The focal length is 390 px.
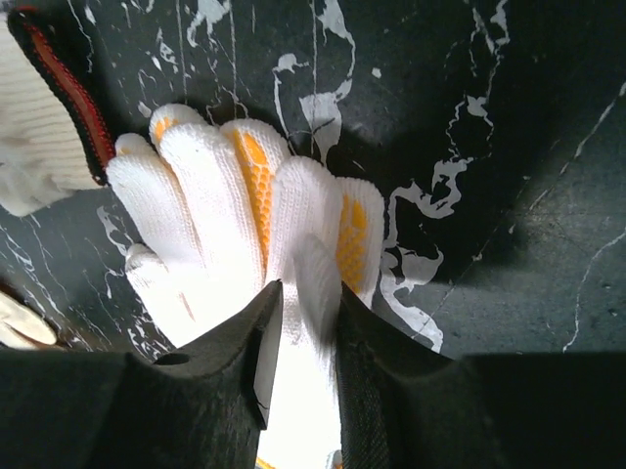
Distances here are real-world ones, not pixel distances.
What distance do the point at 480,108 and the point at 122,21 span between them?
12.5cm

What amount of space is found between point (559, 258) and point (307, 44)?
97mm

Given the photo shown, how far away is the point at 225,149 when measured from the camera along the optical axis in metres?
0.13

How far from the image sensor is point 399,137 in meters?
0.11

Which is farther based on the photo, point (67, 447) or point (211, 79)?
point (211, 79)

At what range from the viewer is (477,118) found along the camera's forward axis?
0.10 meters

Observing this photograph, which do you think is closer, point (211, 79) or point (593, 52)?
point (593, 52)

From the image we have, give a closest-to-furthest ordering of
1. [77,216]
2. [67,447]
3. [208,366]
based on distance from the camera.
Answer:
1. [67,447]
2. [208,366]
3. [77,216]

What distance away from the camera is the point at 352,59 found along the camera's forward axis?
0.351 ft

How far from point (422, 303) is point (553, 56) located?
9.1 centimetres

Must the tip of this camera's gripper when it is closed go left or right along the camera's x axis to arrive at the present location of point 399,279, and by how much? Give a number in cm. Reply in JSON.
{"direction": "right", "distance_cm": 3.5}

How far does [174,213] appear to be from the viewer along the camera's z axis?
16.0cm

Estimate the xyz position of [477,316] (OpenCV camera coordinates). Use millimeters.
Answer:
(60, 28, 139)

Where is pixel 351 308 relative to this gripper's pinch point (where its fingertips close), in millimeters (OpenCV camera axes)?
(13, 0, -40)

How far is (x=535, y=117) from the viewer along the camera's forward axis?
95 mm

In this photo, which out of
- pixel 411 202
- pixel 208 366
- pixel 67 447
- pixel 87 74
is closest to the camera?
pixel 67 447

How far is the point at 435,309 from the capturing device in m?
0.15

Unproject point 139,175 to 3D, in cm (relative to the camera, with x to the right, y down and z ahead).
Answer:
(-6.9, -2.5, 15.1)

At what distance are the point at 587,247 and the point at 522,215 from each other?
1.9 cm

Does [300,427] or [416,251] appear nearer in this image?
[416,251]

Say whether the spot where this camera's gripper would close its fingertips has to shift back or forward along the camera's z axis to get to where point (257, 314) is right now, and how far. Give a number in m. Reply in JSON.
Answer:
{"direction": "back", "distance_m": 0.045}

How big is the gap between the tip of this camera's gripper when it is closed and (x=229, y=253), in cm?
3.6

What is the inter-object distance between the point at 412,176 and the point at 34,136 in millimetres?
177

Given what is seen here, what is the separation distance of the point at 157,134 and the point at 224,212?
40mm

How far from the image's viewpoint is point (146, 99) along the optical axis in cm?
15.1

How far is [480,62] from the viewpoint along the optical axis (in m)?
0.09

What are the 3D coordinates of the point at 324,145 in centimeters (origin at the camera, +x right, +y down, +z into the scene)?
(0.3, -3.1, 12.7)
